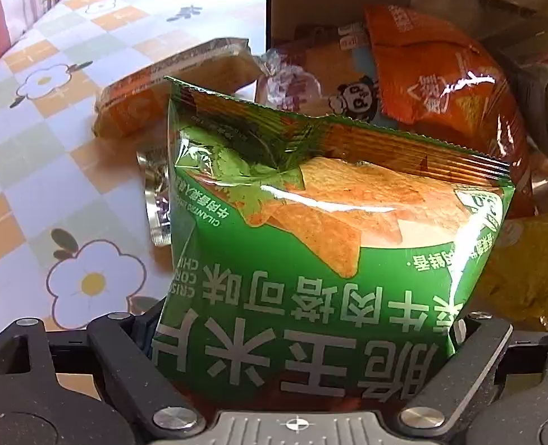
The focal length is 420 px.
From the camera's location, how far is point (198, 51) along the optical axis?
0.881 feet

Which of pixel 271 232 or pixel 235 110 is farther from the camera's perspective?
pixel 235 110

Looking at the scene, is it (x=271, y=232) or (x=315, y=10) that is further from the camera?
(x=315, y=10)

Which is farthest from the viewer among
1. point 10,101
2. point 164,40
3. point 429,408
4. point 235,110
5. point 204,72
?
point 164,40

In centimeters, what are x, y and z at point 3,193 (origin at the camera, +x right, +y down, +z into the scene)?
(-18.5, -1.7, 24.5)

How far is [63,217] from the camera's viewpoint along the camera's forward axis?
233 mm

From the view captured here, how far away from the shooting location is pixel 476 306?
19.7cm

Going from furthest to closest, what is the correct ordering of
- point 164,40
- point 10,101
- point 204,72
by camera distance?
point 164,40
point 10,101
point 204,72

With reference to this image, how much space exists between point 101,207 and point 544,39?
1.105ft

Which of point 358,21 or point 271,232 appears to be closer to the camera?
point 271,232

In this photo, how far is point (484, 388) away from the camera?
0.071 meters

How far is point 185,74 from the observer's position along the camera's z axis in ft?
0.845

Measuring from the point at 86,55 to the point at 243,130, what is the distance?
31.5 centimetres

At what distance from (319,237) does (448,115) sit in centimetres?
11.8

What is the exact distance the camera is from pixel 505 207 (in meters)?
0.121

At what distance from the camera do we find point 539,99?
19.2 cm

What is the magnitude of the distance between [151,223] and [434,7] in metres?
0.233

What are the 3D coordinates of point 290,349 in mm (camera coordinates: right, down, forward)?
(4, 30, 96)

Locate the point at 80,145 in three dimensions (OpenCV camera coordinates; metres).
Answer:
(-0.138, -0.052, 0.273)

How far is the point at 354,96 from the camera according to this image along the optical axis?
0.223 m

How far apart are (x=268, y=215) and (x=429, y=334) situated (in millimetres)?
49

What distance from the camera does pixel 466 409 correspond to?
6.4 centimetres
